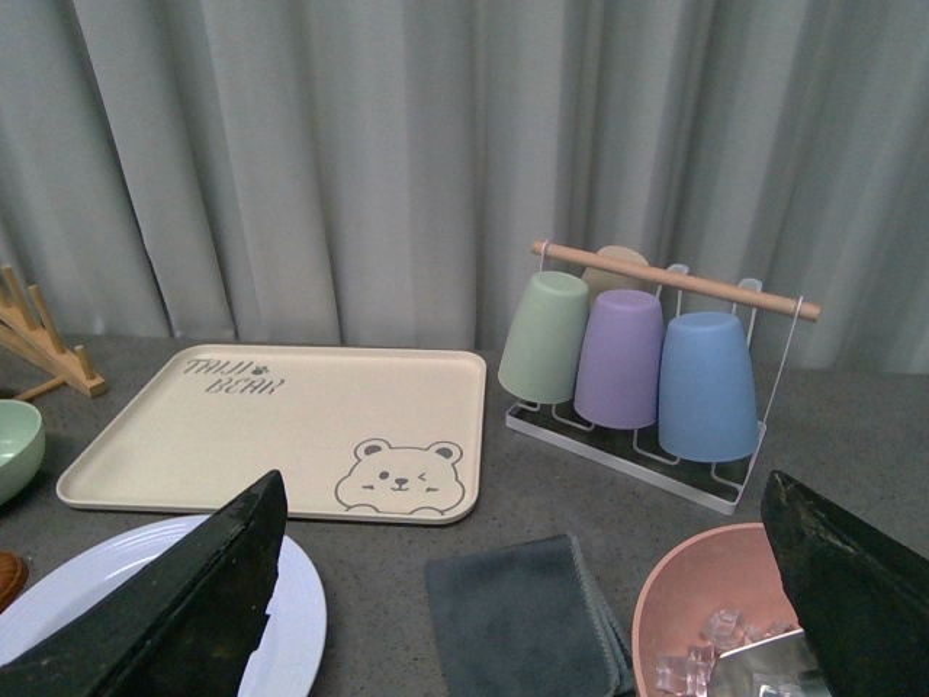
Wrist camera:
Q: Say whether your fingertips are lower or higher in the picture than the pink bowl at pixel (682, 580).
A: Higher.
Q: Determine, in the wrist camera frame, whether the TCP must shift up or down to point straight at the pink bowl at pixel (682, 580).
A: Down.
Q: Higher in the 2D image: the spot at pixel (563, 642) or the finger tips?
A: The finger tips.
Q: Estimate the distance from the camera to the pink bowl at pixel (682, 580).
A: 34.8 centimetres.
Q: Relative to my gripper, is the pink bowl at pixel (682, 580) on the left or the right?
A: Right.
